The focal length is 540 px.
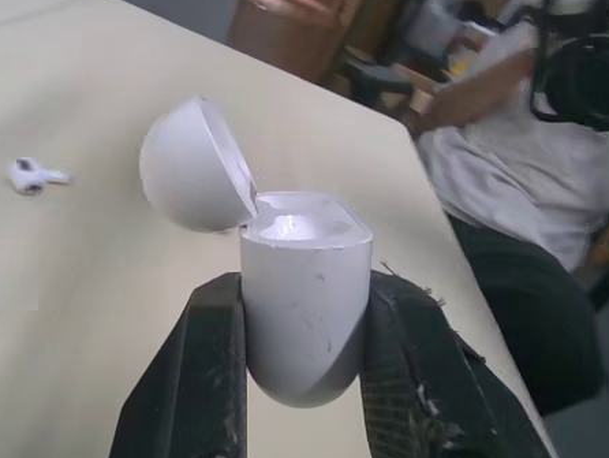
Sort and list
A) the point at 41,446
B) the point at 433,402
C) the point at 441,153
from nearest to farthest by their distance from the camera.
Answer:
the point at 433,402 → the point at 41,446 → the point at 441,153

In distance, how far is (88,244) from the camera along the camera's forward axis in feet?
0.749

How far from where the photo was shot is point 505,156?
3.315ft

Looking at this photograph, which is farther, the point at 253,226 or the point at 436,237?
the point at 436,237

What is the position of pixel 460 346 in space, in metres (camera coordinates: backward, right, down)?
(-0.072, 0.020, 0.016)

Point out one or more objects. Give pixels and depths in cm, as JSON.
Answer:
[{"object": "seated person", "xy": [530, 178], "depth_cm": 99.9}]

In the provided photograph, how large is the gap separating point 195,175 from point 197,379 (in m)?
0.035

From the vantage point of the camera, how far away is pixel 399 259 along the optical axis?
358mm

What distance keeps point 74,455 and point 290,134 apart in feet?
1.155

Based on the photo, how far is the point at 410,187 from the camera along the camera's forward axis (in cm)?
49.0

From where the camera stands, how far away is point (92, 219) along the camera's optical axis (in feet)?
0.796

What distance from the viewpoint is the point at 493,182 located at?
1.009 metres

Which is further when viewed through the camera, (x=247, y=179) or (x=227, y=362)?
(x=247, y=179)

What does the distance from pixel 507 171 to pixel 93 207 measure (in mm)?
894

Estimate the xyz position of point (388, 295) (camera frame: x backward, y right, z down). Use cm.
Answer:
(-8.1, 1.2, 1.0)

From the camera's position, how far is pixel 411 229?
0.409 meters

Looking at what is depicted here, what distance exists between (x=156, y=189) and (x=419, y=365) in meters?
0.051

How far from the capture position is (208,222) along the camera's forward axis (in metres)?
0.093
